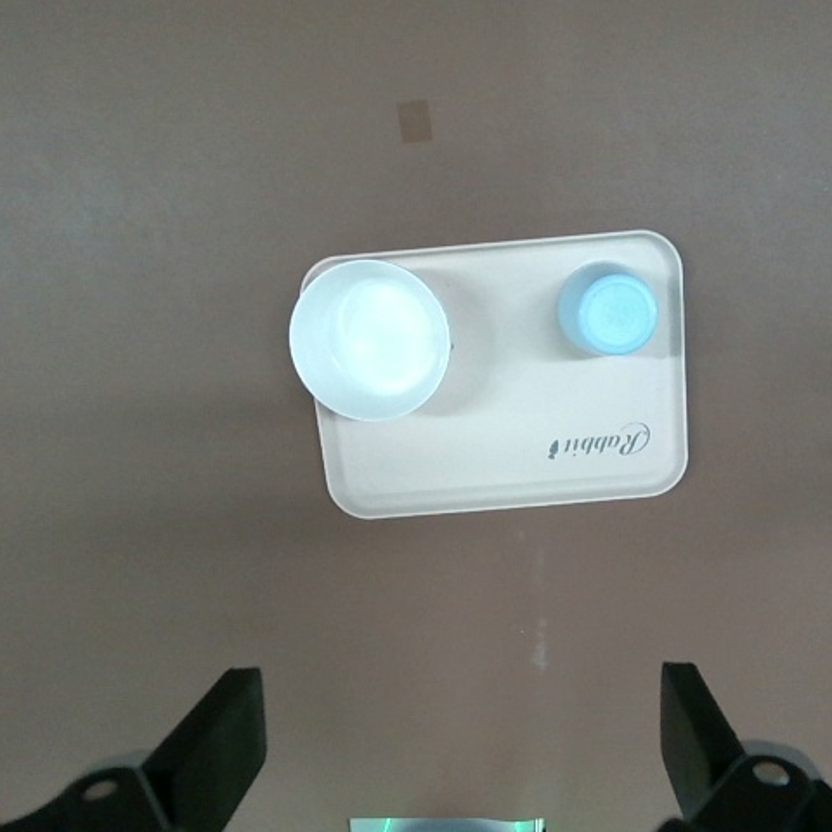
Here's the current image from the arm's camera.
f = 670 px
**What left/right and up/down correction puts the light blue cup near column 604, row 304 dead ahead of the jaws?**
Move the gripper 7.4 centimetres to the right and 11.7 centimetres up.

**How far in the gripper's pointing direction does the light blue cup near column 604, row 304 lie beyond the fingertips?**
About 29.8 centimetres, forward only.

